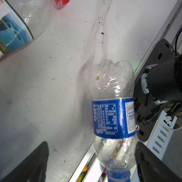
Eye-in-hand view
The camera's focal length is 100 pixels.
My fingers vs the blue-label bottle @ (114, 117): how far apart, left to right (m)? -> Right: 0.025 m
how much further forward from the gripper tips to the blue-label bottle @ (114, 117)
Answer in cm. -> Roughly 3.0 cm
